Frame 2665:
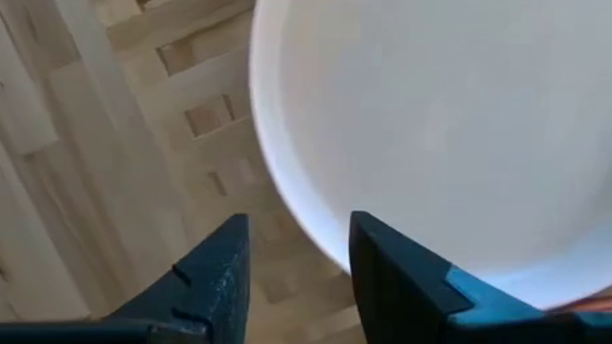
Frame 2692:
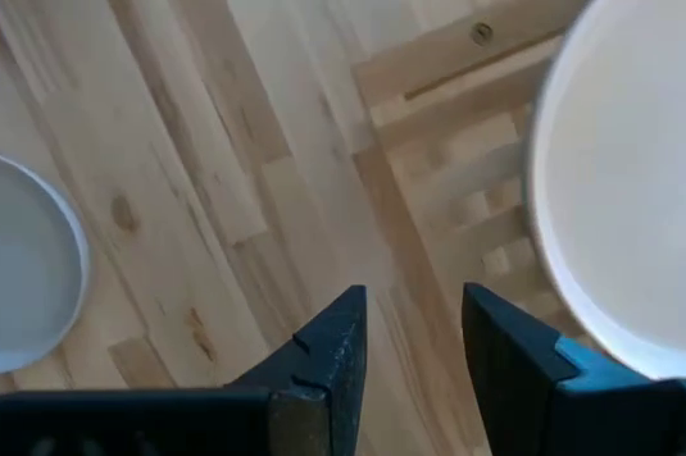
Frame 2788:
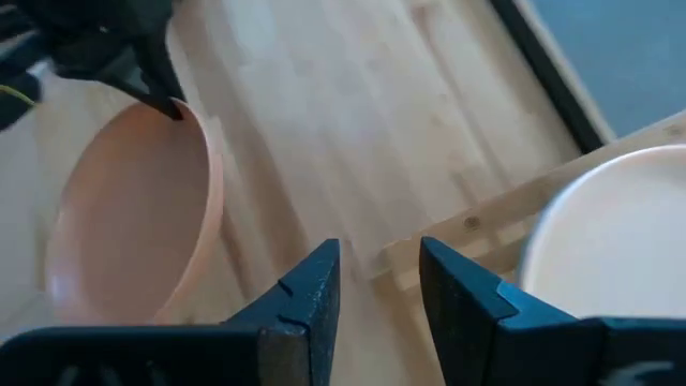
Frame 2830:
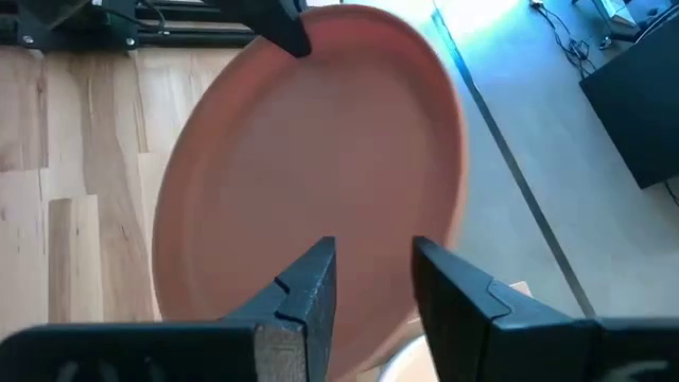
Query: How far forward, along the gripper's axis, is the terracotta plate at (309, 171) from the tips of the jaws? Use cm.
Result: 7.3
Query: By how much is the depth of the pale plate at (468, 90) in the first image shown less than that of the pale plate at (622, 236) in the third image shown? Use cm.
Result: 2.7
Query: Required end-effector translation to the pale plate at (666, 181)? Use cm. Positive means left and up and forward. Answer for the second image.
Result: -10.4, +1.6, +6.7
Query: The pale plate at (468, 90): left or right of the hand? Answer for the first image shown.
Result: right
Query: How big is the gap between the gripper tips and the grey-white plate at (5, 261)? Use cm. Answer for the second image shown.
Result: 41.2
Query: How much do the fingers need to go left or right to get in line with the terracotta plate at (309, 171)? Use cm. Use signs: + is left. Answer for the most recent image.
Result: +3.0
